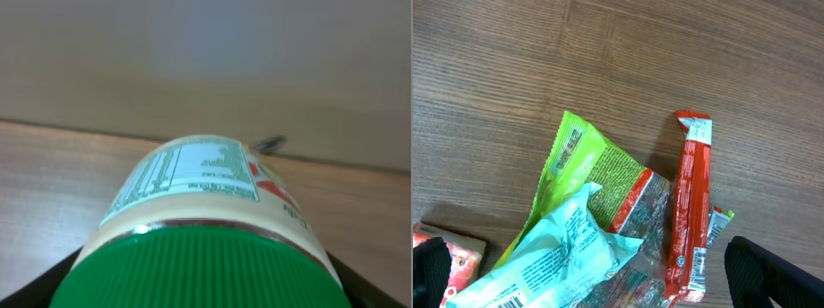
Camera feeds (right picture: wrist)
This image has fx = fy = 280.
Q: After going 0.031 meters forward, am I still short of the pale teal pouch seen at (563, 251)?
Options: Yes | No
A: Yes
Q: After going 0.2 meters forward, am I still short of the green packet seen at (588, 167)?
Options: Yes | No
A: No
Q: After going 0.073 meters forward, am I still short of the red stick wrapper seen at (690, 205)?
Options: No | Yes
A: Yes
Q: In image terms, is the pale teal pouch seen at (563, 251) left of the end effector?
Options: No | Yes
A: Yes
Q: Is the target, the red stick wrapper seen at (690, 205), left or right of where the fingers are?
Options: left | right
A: right
